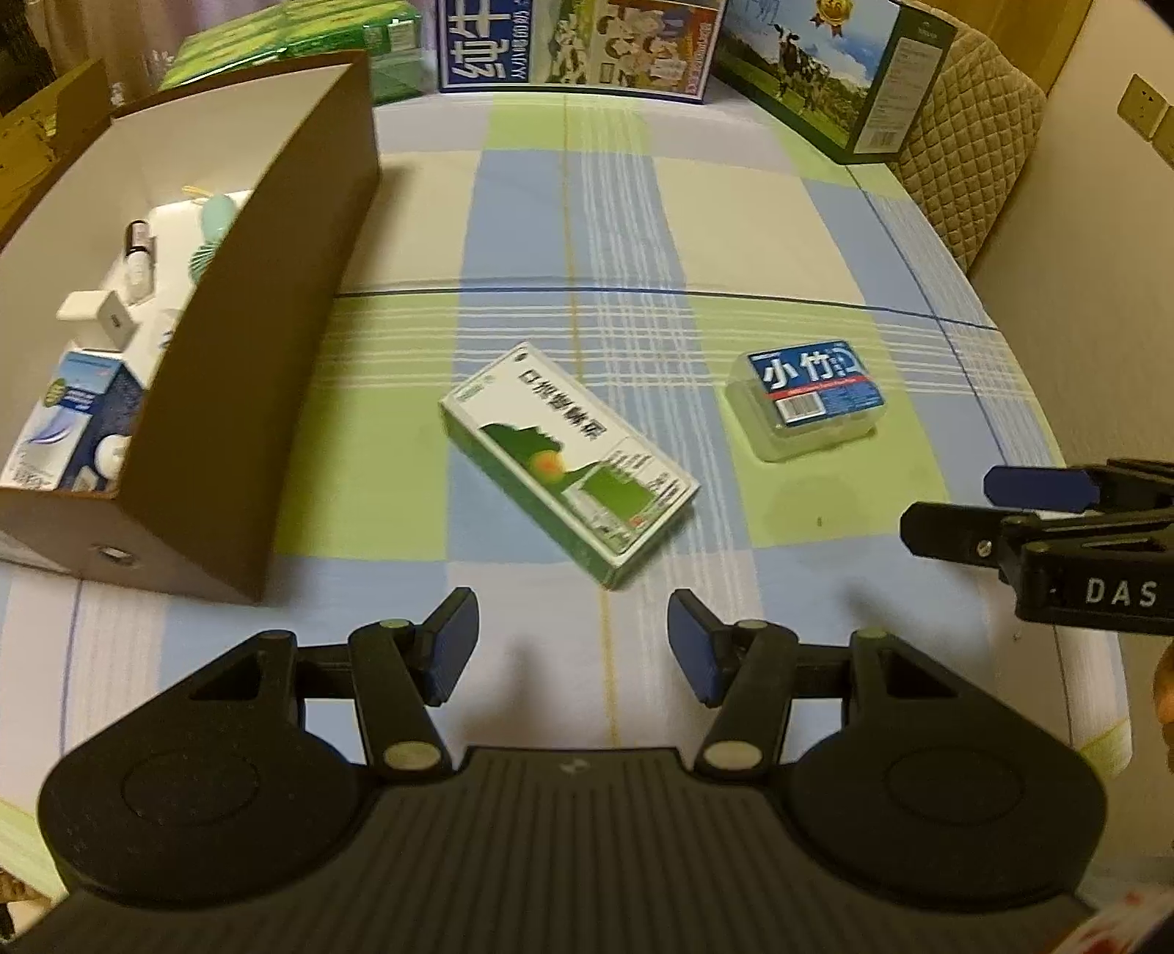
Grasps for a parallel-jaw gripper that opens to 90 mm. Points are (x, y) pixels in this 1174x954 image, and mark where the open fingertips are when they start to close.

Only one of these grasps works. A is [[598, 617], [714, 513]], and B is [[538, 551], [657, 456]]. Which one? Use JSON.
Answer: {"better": "B", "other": "slips"}

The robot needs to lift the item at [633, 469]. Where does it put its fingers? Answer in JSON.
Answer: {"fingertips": [[465, 499], [588, 383]]}

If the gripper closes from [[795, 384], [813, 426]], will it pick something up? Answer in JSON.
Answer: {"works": false, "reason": "too_narrow"}

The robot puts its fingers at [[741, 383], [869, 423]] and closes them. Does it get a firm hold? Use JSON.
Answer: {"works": false, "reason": "too_narrow"}

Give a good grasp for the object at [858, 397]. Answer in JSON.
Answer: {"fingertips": [[721, 358], [781, 475]]}

